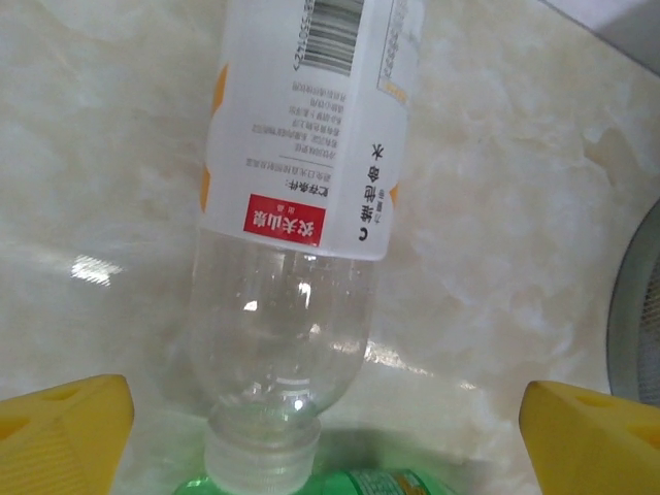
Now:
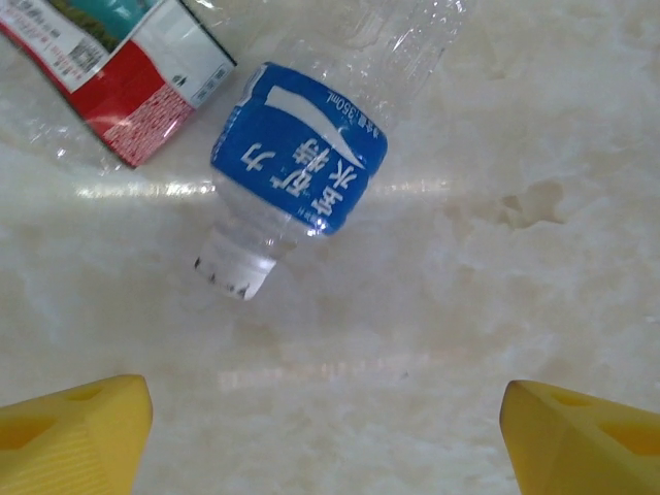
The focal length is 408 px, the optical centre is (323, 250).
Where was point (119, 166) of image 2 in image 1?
out of view
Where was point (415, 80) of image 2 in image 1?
out of view
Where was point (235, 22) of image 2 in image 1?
out of view
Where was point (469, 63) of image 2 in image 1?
out of view
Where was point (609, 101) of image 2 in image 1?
out of view
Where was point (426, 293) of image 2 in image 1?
out of view
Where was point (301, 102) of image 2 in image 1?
out of view
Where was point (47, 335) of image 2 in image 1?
out of view
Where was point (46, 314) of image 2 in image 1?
out of view
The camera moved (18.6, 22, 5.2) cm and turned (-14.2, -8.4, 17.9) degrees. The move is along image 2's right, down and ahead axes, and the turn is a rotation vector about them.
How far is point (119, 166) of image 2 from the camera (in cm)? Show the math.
In image 1: out of view, so can't triangulate
Depth by eye ≈ 19.1 cm
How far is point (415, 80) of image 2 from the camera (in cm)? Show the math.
In image 1: out of view, so can't triangulate
Depth by eye ≈ 20.8 cm
